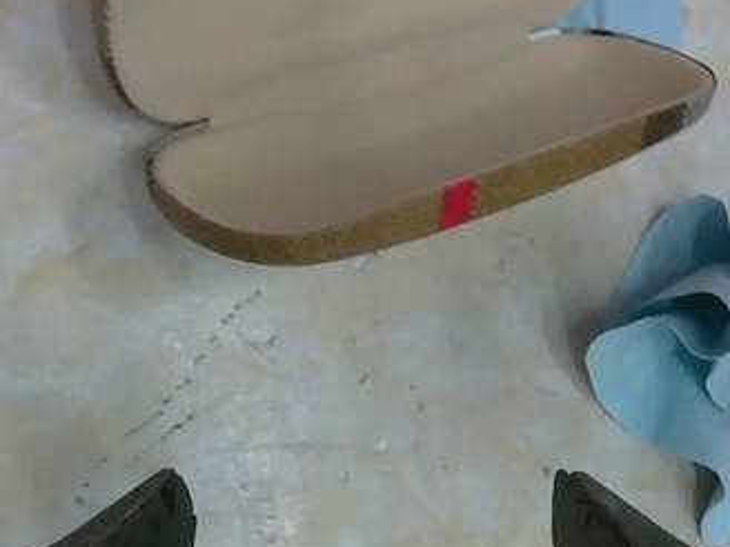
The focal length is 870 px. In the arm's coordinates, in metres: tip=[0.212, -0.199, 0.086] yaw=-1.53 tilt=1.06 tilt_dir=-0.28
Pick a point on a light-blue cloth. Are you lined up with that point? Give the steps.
Light-blue cloth: at (691, 405)
Spot straight below the gripper: (224, 487)
Error right in the picture ~ 0.157 m
Error up in the picture ~ 0.026 m
Picture right, in the arm's axes = (cos(yaw), sin(yaw)) = (cos(-1.53), sin(-1.53)) = (0.041, -0.999)
Picture up, in the arm's axes = (-sin(yaw), cos(yaw)) = (0.999, 0.041)
Move = error right * picture right + error up * picture up = 0.157 * (0.041, -0.999) + 0.026 * (0.999, 0.041) = (0.032, -0.156) m
Target = tip + move = (0.212, -0.199) + (0.032, -0.156) = (0.244, -0.355) m
Length of the move = sqrt(0.032**2 + (-0.156)**2) = 0.159 m
Lined up (within 0.02 m)? 0.159 >= 0.02, so no
